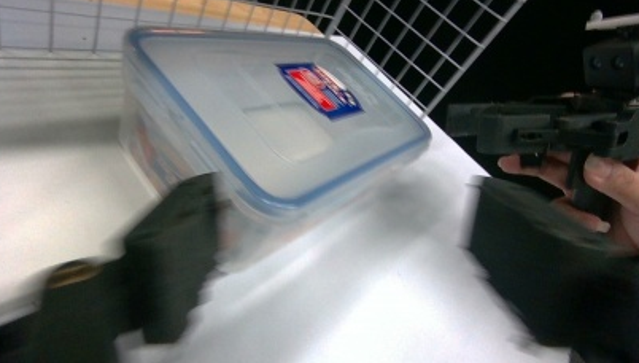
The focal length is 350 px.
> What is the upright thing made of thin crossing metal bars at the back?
A wire grid panel
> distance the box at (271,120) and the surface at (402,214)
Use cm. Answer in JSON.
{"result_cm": 19.7}
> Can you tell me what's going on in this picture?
A clear plastic container with a blue-rimmed lid sits on a white surface by a wire grid, with blurry dark gripper jaws in front and a hand holding a black device at the right.
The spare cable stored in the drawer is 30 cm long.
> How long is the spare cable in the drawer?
30 cm
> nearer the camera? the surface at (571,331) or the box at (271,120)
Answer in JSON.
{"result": "surface at (571,331)"}
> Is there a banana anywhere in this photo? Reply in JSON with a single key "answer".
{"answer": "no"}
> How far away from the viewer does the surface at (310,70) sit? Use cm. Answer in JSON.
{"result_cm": 22.6}
